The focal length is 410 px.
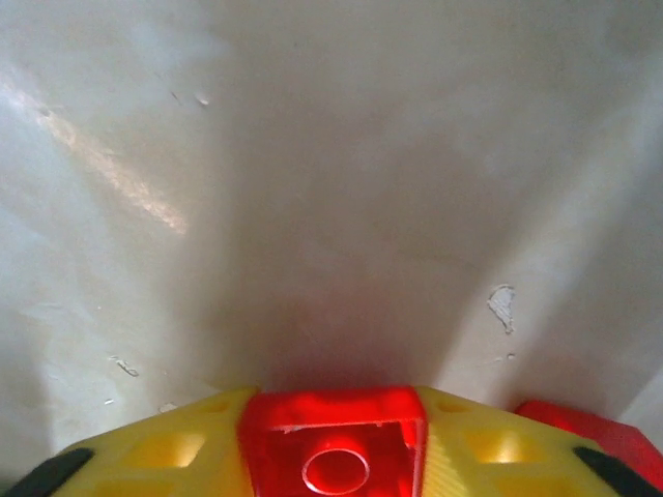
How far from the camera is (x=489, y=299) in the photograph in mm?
88

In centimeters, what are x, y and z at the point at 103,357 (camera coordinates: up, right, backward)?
(-2.3, -5.1, -9.0)

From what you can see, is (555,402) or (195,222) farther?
(555,402)

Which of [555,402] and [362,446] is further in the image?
[555,402]

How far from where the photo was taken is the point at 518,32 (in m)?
0.07

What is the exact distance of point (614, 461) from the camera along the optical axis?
0.198 ft

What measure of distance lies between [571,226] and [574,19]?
38 mm

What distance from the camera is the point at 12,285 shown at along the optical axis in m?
0.08

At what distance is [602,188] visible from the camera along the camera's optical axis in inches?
3.11

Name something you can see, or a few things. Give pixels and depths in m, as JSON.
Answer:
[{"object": "red lego", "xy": [334, 445], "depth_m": 0.080}]

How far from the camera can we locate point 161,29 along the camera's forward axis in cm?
6.5

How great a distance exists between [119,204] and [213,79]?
0.03 m

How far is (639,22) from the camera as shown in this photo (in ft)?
0.22

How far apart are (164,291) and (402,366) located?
55mm

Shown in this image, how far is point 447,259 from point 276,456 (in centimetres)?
5.2

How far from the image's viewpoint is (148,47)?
6.6 centimetres

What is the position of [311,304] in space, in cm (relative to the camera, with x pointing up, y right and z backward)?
(-1.1, -0.4, -8.7)
